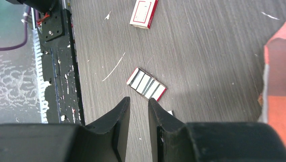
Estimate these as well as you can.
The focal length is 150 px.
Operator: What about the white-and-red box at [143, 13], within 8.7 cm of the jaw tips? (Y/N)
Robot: N
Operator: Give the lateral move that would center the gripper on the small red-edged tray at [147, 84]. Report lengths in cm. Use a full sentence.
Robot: The lateral offset of the small red-edged tray at [147, 84] from the gripper fingertips is 1.5 cm right.
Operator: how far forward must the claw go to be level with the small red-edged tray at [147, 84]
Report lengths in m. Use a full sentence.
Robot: Ignoring sideways offset, the small red-edged tray at [147, 84] is ahead of the fingertips along the tool axis by 0.091 m.
